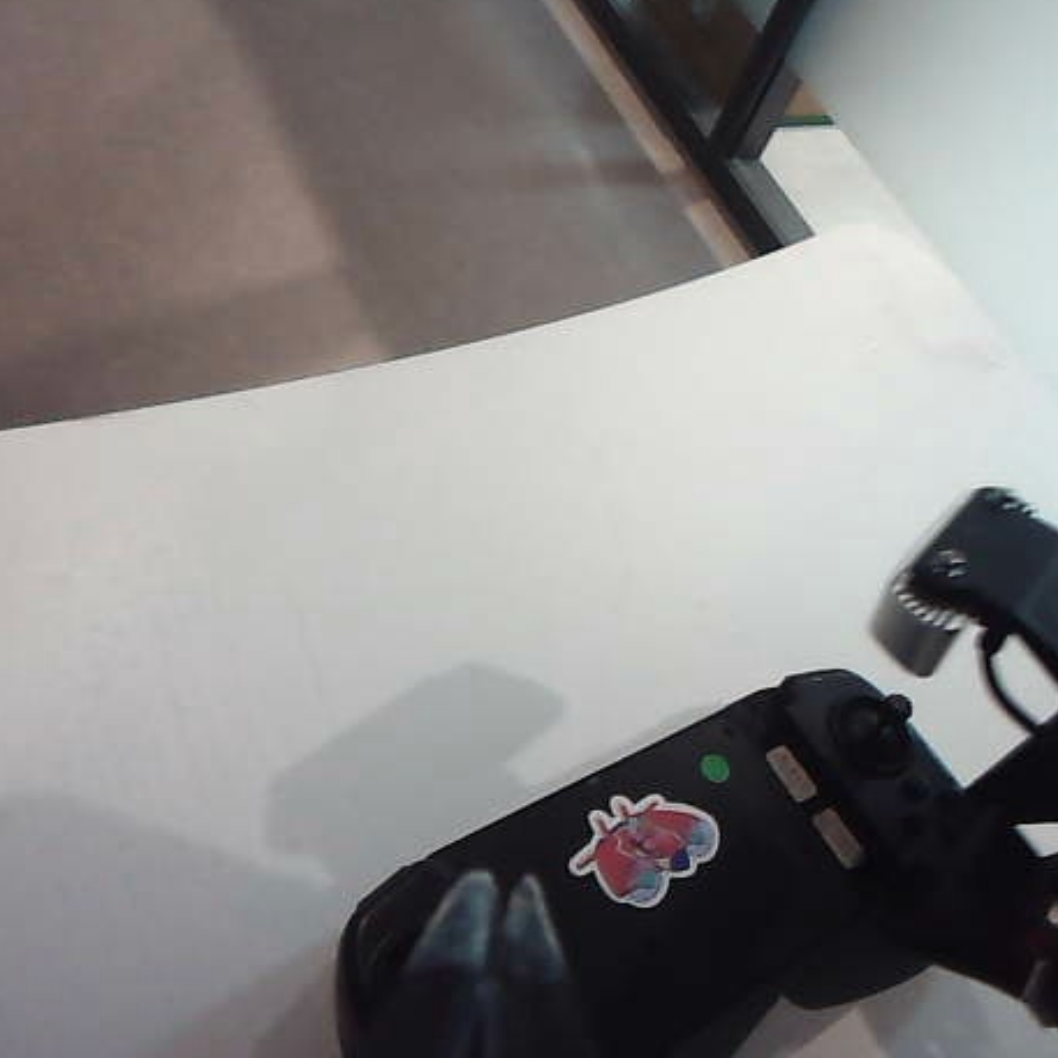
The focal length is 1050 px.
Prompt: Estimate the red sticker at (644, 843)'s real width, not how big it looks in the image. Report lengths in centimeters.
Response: About 3.5 cm across.

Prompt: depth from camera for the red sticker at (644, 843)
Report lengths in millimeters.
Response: It's about 333 mm away.

